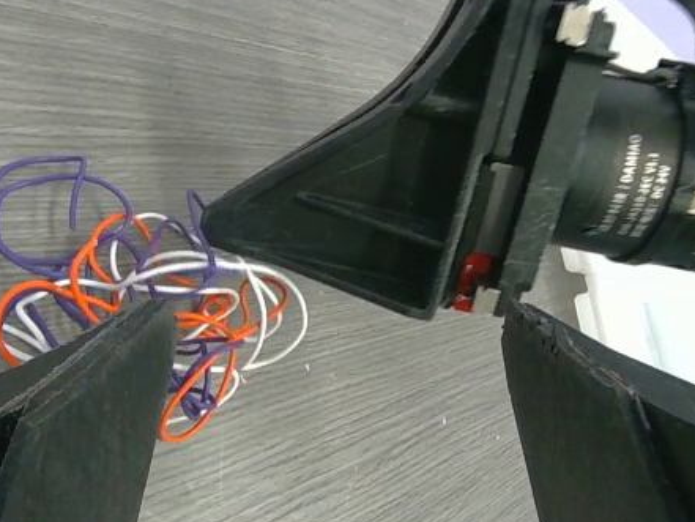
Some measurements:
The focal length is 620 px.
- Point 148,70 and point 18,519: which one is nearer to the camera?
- point 18,519
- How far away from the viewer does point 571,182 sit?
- 17.0 centimeters
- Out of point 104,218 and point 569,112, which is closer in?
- point 569,112
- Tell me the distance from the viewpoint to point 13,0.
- 21.7 centimeters
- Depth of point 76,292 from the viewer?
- 19.5 centimeters
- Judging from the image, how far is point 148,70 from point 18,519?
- 20.8 centimeters
